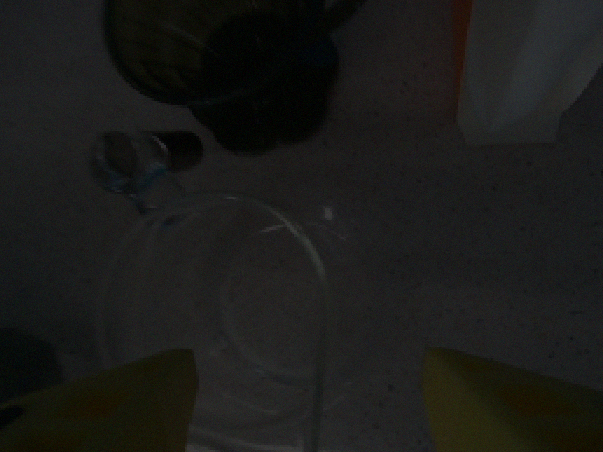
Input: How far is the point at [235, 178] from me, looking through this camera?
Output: approx. 23.3 cm
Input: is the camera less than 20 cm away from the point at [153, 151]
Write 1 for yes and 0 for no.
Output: 1
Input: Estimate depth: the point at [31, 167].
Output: approx. 26.9 cm
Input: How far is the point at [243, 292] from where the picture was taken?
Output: approx. 22.1 cm
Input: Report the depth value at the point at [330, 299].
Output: approx. 21.0 cm
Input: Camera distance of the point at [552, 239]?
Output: approx. 19.1 cm
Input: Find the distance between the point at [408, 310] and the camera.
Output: approx. 20.1 cm
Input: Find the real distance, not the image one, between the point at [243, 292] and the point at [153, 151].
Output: approx. 11.3 cm
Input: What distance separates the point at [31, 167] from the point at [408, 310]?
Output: approx. 28.2 cm
